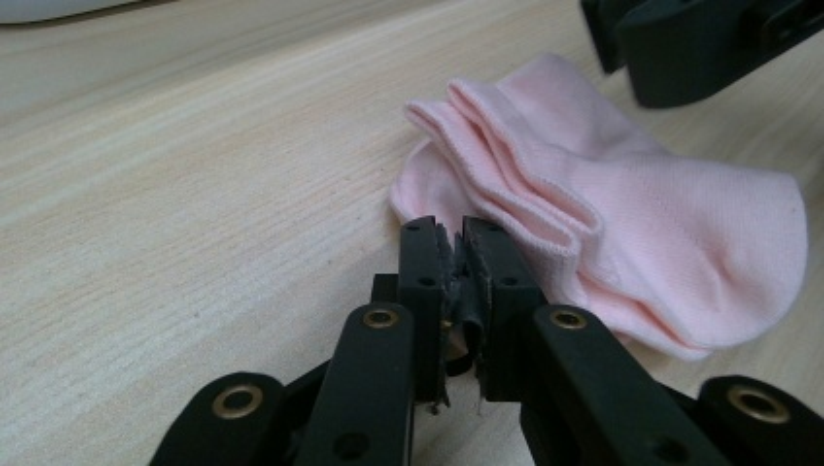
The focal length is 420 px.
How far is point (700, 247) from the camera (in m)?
0.10
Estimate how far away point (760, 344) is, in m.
0.12
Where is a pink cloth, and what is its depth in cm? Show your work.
Location: (659, 235)
Endpoints: (410, 104), (791, 299)
Apparent span = √((791 - 410)² + (299 - 104)²) = 428 px
True span ≈ 9.4 cm
Depth = focal length × true span / apparent span = 420 × 9.4 / 428 = 9.2 cm
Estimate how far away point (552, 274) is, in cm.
9.0
